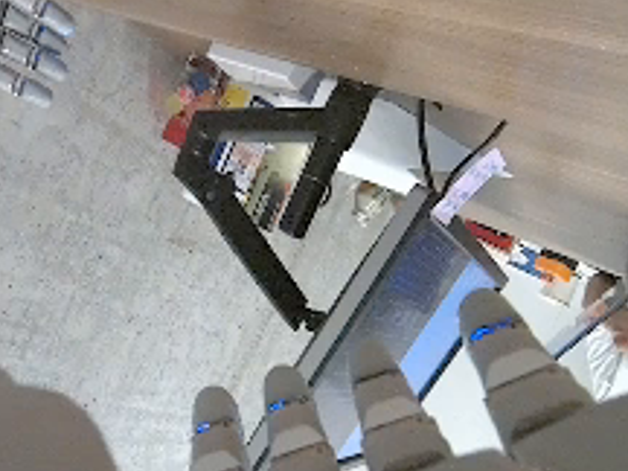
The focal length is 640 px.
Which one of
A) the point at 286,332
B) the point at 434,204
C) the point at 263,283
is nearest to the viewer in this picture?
the point at 434,204

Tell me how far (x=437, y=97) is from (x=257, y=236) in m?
0.366

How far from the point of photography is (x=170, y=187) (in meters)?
1.347

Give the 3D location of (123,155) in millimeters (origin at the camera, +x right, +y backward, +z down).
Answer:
(-366, -1214, -142)

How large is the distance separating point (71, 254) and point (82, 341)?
0.196 meters

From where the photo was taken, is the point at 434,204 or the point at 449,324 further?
the point at 449,324

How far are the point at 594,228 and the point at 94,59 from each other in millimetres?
790

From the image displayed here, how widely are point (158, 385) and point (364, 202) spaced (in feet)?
2.073

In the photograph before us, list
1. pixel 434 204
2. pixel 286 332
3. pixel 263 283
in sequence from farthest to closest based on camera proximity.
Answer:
pixel 286 332 > pixel 263 283 > pixel 434 204

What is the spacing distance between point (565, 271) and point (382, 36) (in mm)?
1370

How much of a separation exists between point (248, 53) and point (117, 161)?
46.3 cm

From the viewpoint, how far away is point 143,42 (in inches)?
46.44

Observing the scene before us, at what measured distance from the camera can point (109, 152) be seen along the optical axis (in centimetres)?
118.4

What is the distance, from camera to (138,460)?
157.3cm

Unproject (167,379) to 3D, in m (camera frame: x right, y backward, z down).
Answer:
(-0.366, -1.548, 0.328)

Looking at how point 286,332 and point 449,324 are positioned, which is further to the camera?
point 286,332

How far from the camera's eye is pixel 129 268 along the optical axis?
1.319 meters

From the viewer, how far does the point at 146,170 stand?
1.279 metres

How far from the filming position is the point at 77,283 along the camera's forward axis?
1.212 meters

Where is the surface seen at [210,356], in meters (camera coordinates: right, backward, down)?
(-0.275, -1.670, 0.292)

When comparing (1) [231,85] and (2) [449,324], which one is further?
(1) [231,85]

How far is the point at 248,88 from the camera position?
113.2 cm

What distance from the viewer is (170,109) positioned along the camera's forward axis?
1163 mm
